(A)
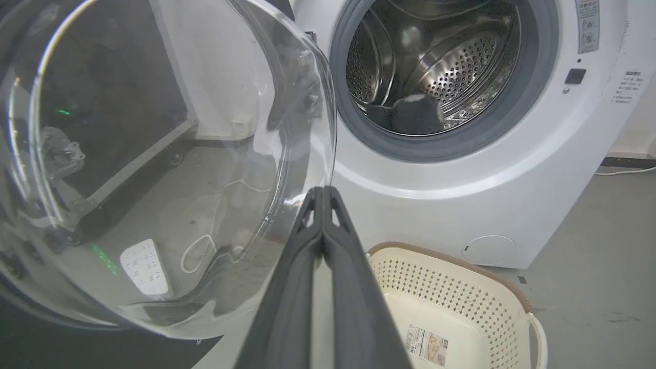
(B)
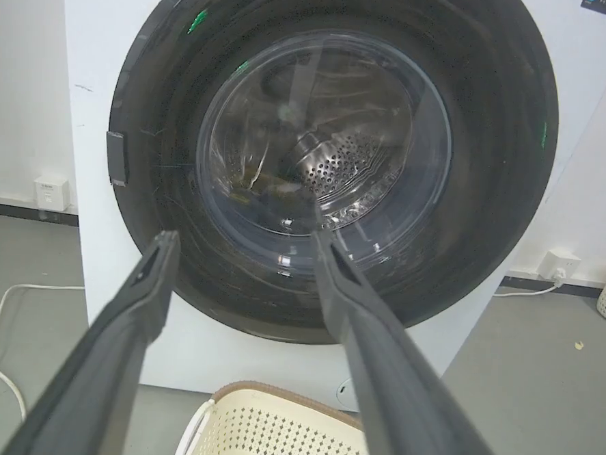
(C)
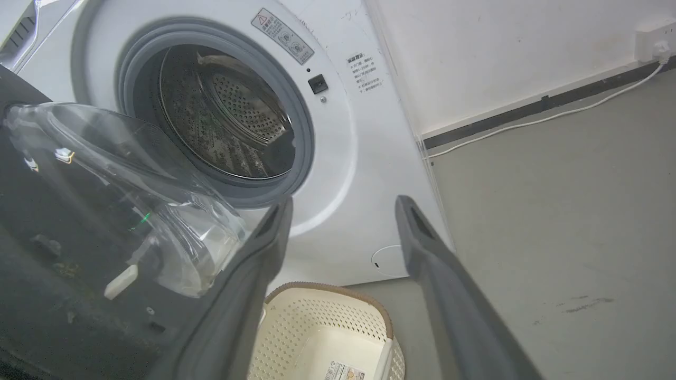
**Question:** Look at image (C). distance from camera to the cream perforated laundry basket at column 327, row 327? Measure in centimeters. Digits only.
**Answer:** 59.5

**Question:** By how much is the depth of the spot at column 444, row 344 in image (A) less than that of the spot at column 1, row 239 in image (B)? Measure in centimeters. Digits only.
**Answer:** 37.4

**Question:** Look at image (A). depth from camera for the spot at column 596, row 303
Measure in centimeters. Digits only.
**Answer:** 54.3

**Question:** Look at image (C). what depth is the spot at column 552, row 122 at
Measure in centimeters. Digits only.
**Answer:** 77.9

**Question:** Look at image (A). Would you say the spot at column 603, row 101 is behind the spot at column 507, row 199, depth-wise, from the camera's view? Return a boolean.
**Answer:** false

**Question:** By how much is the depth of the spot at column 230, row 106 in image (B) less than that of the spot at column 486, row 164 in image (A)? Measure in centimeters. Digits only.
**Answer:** 7.7

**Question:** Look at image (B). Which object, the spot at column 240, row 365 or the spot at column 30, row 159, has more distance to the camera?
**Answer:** spot at column 30, row 159

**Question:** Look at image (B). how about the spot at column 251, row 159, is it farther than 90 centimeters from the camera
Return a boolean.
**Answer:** false

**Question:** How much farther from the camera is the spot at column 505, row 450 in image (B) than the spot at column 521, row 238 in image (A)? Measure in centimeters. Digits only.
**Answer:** 16.0

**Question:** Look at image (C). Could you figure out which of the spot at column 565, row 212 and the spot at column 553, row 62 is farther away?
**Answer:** spot at column 553, row 62

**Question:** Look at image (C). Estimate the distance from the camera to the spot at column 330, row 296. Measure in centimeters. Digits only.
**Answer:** 52.2

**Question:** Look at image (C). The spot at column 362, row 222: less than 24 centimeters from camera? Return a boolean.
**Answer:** false

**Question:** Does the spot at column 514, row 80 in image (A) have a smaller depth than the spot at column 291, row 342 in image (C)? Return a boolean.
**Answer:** true

